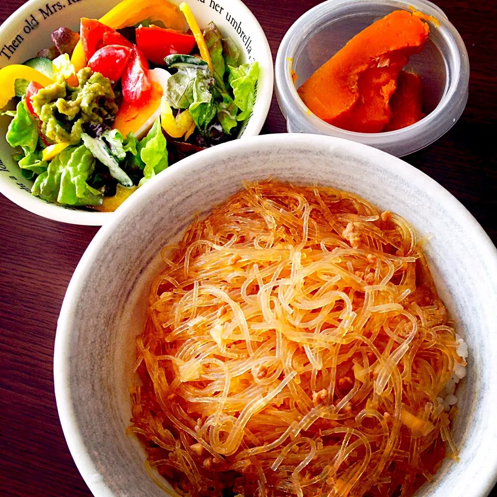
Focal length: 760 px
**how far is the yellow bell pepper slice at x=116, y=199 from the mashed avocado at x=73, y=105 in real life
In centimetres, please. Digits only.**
5.3

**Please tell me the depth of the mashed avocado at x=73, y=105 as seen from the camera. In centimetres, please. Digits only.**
39.9

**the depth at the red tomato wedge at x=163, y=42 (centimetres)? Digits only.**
42.1

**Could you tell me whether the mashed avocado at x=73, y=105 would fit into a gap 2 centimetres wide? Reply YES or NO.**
NO

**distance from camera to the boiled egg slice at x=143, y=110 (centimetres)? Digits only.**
41.2

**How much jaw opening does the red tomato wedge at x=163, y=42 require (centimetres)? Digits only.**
2.0

